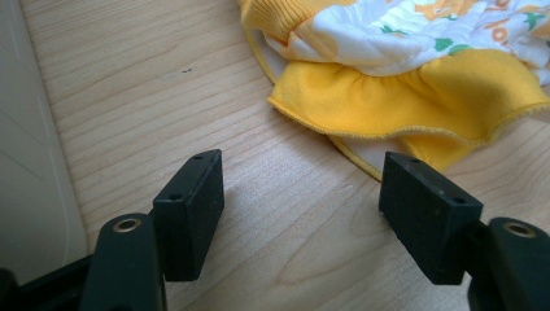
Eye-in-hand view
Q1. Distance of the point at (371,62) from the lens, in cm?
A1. Close to 10.9 cm.

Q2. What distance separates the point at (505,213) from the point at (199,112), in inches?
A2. Around 5.1 in, point to point.

